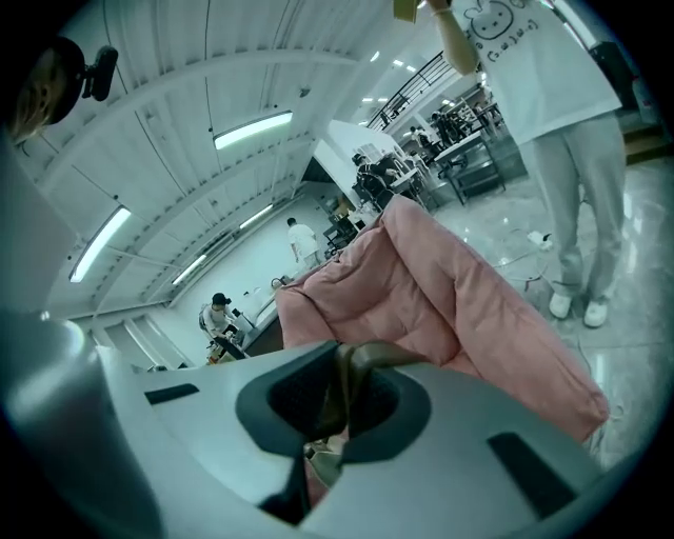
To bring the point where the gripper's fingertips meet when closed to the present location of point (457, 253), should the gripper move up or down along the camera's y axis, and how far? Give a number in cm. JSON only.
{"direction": "up", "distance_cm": 8.2}

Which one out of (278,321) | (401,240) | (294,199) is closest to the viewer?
(401,240)

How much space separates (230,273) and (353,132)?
15.147ft

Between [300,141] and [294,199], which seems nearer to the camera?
[300,141]

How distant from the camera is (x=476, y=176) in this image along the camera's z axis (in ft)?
5.296

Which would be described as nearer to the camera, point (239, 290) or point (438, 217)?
point (438, 217)

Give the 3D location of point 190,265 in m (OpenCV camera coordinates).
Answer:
(-3.810, 0.015, 3.204)

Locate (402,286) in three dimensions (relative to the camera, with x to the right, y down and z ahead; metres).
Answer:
(0.203, 0.069, 0.481)

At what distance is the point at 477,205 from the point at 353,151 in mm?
2542

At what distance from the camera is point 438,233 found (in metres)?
0.366

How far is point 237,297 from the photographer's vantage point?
12.600 ft

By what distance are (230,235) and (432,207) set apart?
15.652 ft

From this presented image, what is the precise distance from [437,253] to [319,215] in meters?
4.456

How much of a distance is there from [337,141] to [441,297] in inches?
137.72

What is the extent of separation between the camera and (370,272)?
1.652ft

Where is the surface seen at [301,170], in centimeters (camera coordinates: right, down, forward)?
(-101.4, -262.0, 393.4)

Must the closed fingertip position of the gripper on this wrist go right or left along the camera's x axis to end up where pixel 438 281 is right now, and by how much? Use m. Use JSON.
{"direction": "right", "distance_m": 0.269}

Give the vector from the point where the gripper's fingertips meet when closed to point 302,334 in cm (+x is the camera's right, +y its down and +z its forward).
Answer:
(-11.3, 17.9, 39.6)

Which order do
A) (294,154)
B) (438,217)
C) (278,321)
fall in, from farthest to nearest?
1. (294,154)
2. (438,217)
3. (278,321)

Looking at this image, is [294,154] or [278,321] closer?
[278,321]

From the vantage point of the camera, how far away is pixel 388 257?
0.502m

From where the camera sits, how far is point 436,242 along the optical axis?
36.7cm

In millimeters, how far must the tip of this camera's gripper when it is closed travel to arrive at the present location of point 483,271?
367

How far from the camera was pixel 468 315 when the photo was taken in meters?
0.296

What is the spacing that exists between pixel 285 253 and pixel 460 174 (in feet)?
13.894

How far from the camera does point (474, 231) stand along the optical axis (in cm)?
136.5

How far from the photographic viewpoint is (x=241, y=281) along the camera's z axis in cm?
389.2
